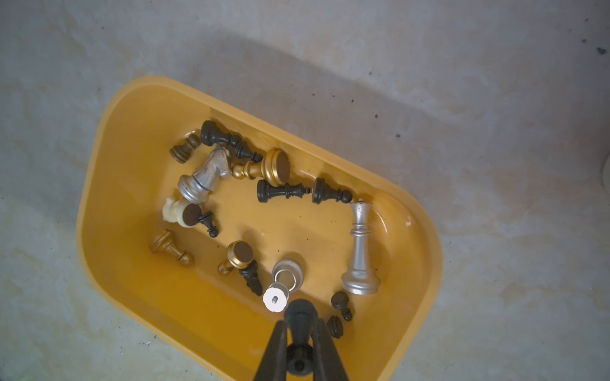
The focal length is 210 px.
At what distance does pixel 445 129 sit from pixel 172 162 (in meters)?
0.247

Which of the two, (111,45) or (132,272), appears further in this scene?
(111,45)

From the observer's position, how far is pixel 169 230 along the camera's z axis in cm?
21.4

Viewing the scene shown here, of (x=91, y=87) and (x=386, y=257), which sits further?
(x=91, y=87)

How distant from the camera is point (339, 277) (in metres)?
0.197

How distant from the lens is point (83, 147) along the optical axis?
24.3 cm

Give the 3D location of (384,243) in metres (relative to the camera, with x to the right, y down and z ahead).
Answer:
(0.072, 0.036, 0.186)

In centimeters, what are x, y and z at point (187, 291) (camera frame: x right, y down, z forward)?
(-10.5, 8.0, 19.7)

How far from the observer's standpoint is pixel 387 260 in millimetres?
185

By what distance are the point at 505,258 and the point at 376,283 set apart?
0.354 feet

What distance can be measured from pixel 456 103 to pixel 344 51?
9.8 centimetres

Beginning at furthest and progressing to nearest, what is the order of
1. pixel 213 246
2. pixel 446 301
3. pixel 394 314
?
pixel 213 246 > pixel 446 301 > pixel 394 314

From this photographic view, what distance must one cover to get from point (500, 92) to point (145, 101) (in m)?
0.266

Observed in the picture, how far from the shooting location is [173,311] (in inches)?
6.94

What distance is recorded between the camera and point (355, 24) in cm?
17.8

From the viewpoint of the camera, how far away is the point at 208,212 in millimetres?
207

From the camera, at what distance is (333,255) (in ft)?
0.645

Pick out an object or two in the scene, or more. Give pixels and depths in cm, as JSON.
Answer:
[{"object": "beige stone-look tabletop", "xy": [461, 98], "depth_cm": 16.8}, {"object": "yellow-orange rounded plastic storage box", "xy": [125, 198], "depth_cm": 18.3}]
